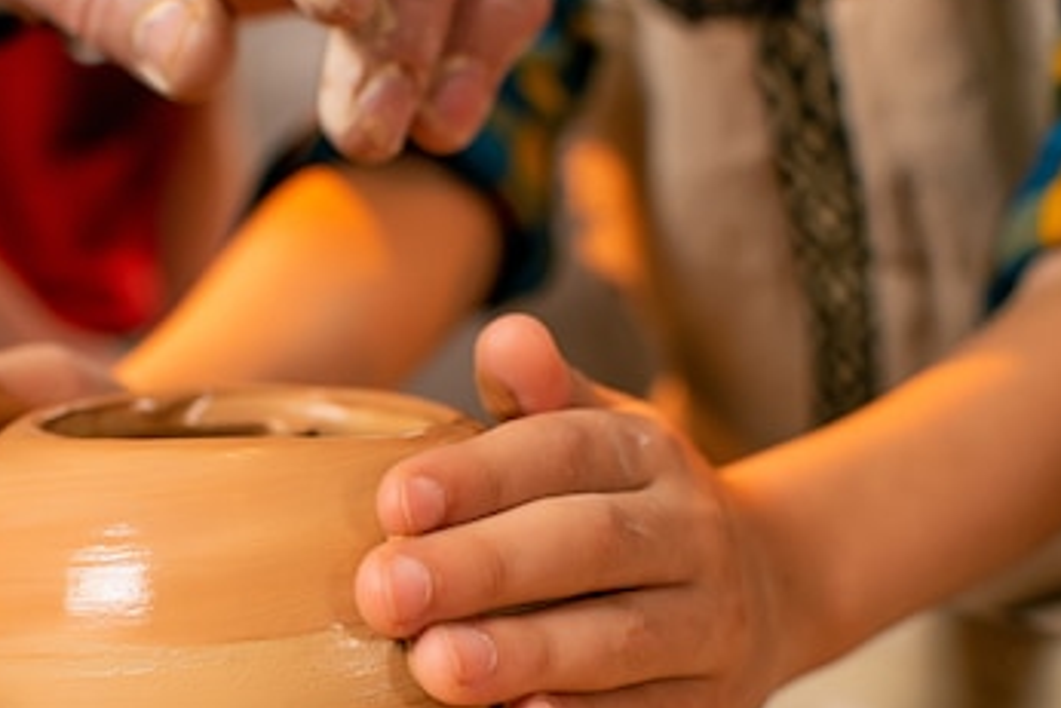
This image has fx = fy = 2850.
How long is it, the clay pot rim? In inches, please. Number only.
4.2
How far away does the clay pot rim sit from the point where this was shot? In inches, please. Number only.
27.0
